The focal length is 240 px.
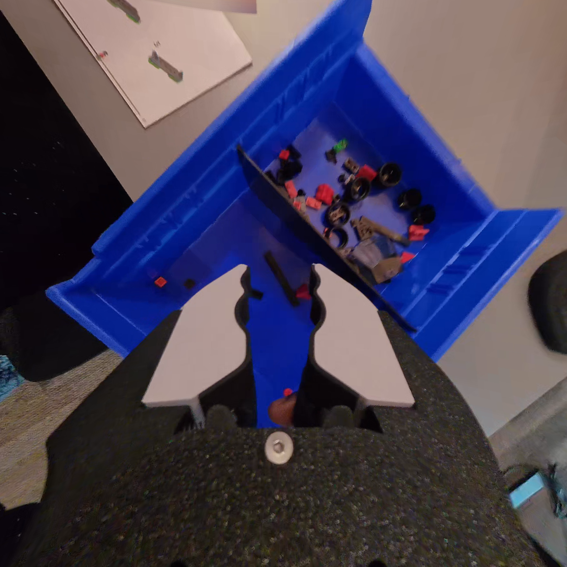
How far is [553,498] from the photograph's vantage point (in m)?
1.174

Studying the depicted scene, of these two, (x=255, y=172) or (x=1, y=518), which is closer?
(x=255, y=172)

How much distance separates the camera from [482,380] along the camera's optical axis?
0.963 ft

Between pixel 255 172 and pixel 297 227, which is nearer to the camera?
pixel 255 172

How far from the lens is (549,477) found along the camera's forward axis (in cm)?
115.3

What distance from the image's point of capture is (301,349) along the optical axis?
0.258 metres

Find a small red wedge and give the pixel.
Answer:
(303,291)

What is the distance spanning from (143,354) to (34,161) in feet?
1.063

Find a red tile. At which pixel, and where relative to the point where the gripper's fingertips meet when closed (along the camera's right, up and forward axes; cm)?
(160,281), offset (-11.6, -0.7, 8.2)

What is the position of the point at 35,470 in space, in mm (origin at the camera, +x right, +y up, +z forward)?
(-909, -684, 871)

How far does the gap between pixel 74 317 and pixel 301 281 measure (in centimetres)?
18.3

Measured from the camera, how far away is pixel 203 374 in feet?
0.226

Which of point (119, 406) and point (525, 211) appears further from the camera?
point (525, 211)

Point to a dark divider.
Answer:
(276, 199)

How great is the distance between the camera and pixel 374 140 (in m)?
0.247

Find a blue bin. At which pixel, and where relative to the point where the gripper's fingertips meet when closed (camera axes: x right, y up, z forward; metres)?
[306,92], offset (0.021, 0.146, 0.048)

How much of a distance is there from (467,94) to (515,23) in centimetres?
10.2

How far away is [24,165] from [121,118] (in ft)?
0.419

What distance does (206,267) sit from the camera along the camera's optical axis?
0.240 metres

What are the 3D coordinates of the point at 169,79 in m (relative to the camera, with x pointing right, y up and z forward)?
(-0.110, 0.196, 0.229)

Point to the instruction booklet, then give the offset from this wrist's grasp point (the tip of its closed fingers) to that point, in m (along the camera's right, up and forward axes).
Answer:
[159, 55], offset (-0.116, 0.209, 0.083)

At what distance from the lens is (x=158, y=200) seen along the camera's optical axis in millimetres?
143
